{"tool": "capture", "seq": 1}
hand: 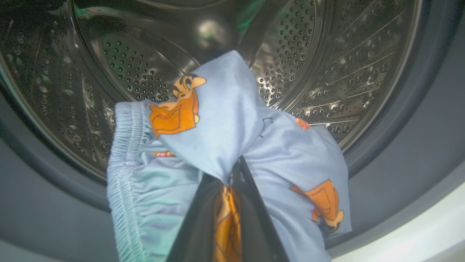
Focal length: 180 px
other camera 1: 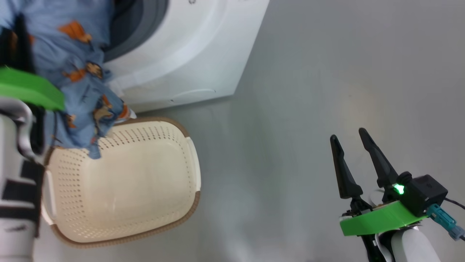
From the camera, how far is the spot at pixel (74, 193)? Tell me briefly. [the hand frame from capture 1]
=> 14.1 centimetres.
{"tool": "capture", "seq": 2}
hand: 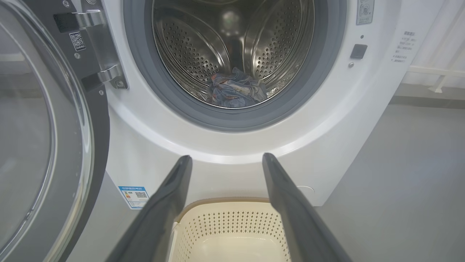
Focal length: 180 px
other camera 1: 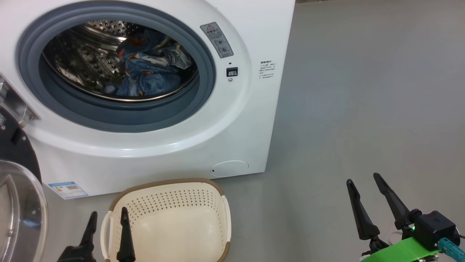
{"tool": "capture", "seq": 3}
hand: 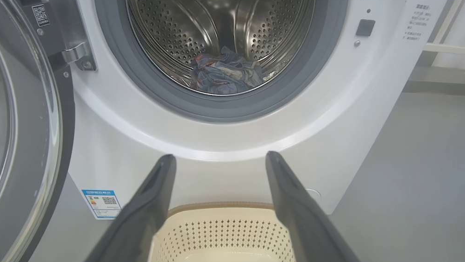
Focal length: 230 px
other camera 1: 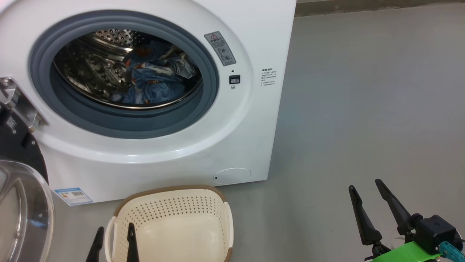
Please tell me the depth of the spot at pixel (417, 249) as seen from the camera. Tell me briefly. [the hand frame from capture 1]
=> 14.7 centimetres, roughly.
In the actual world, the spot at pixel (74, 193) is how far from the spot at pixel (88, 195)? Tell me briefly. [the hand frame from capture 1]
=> Roughly 1.1 centimetres in a straight line.
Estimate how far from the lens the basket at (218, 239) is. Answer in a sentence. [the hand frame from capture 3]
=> I'd estimate 46.6 centimetres.
